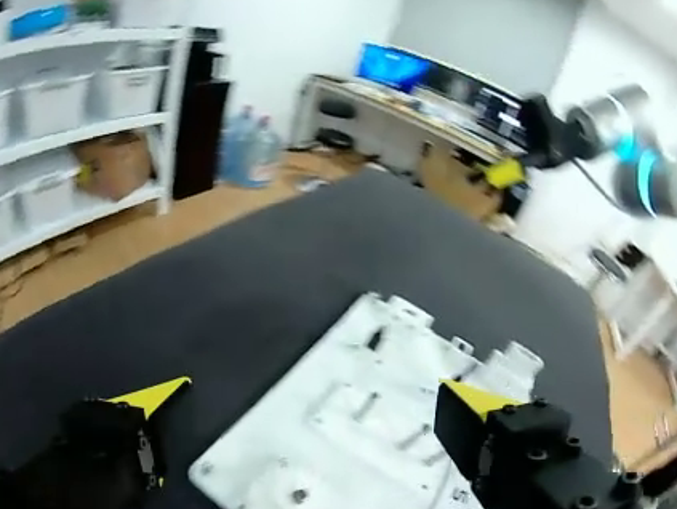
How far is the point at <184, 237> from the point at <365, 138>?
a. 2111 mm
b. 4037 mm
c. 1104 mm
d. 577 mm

a

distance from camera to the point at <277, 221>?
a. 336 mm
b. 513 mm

b

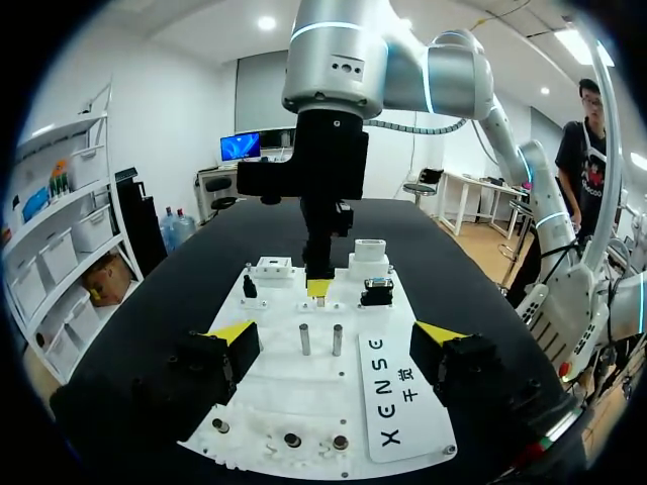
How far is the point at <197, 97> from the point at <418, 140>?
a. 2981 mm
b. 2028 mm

a

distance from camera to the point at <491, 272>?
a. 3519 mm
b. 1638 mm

b

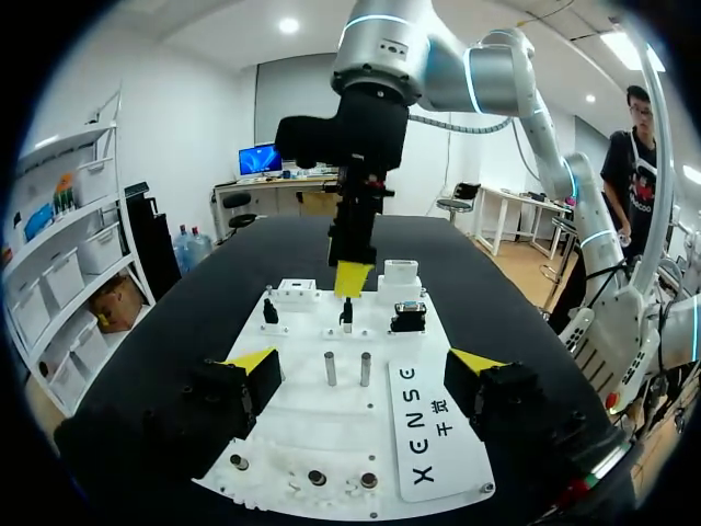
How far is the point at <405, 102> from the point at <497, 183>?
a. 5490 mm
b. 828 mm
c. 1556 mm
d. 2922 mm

d

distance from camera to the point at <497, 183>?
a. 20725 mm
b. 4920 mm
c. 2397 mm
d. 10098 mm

c

